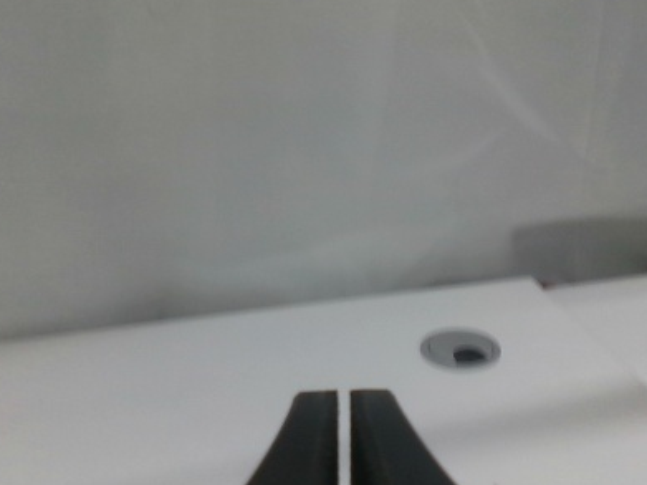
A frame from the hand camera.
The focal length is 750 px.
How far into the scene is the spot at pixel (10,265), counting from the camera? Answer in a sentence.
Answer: I'd estimate 55.4 centimetres.
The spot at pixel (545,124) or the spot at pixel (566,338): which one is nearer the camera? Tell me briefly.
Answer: The spot at pixel (566,338), it seems.
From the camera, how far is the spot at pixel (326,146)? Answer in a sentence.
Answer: It's 59.5 centimetres away.
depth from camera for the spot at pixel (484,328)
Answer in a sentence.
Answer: I'd say 57.1 centimetres.
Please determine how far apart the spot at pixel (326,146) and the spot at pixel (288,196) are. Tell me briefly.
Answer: Roughly 5.0 centimetres in a straight line.
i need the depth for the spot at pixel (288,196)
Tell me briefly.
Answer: 60.1 centimetres, roughly.
